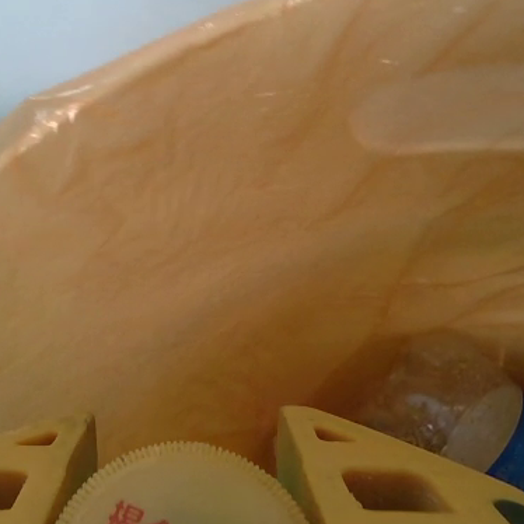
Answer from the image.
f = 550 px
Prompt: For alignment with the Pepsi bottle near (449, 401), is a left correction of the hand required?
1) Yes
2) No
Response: 2

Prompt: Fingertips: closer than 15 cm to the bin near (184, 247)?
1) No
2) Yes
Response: 2

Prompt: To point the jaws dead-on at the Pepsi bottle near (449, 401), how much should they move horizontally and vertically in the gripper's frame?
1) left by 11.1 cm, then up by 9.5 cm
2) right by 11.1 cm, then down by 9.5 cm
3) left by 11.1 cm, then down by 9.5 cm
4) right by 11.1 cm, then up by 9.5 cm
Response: 2

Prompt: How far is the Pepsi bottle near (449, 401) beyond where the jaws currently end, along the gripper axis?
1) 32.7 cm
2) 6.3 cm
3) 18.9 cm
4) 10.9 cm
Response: 4

